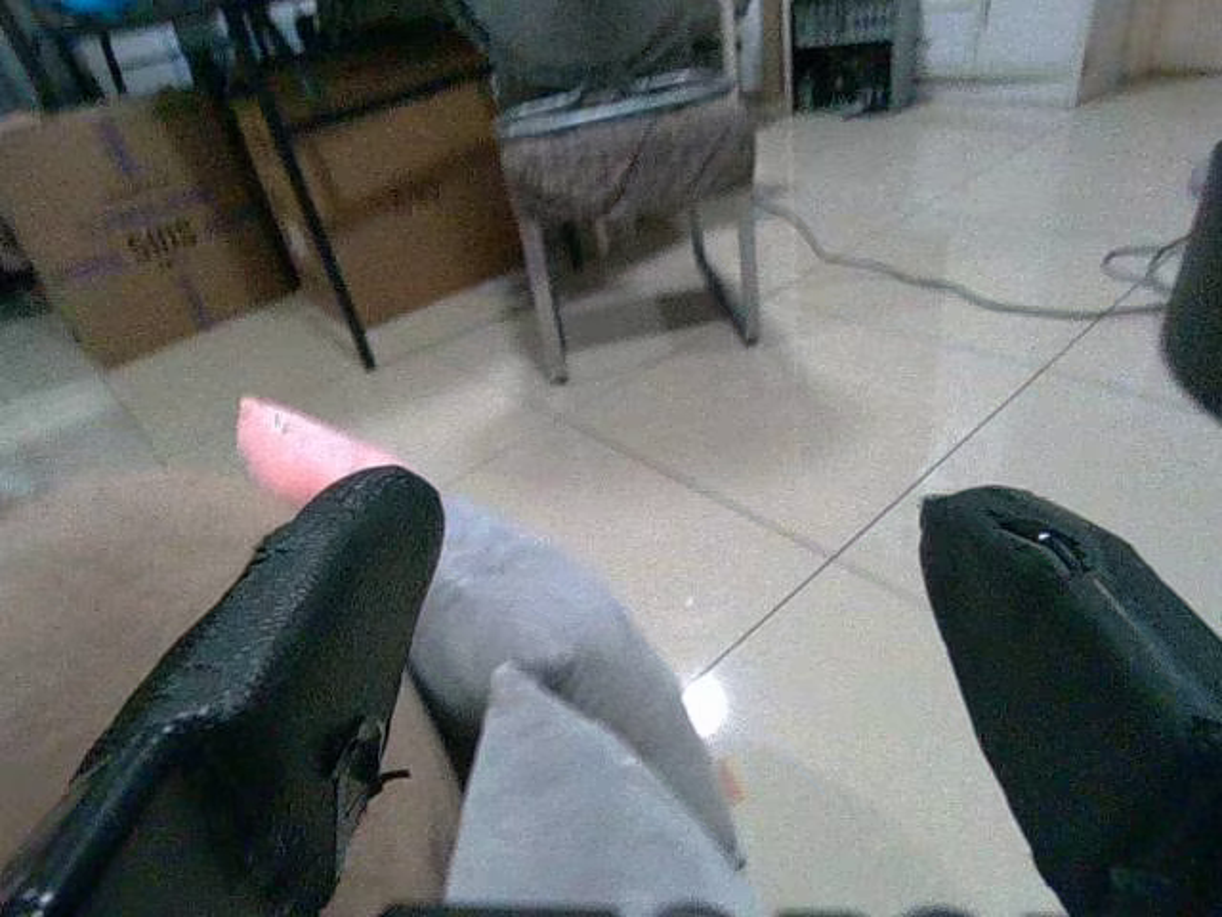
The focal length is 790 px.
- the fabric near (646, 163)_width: 14.6 cm
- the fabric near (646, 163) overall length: 38.3 cm
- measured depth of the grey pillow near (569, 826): 34.0 cm
